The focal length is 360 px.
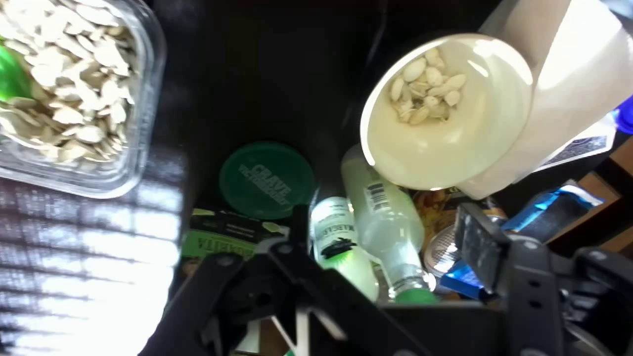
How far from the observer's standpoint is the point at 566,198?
0.289m

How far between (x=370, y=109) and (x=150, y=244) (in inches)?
11.18

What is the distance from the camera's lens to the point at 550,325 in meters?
0.079

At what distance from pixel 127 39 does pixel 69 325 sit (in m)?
0.419

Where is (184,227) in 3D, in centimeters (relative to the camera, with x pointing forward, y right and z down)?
(37.3, -13.9, 4.8)

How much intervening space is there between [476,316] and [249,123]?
25.1 centimetres

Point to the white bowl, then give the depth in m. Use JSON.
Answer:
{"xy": [475, 140], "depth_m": 0.273}

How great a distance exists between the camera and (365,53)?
280 mm

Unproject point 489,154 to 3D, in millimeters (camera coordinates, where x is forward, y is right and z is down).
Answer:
(266, 125, -19)

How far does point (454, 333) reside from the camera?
0.283 feet

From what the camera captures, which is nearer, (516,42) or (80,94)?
(80,94)

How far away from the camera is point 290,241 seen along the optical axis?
4.97 inches

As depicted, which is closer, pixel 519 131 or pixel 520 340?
pixel 520 340

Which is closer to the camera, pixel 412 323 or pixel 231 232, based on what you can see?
pixel 412 323

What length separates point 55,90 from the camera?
0.217 m

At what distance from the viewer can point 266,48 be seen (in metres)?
0.270

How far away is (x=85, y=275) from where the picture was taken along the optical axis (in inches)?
15.88

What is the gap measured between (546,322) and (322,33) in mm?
238
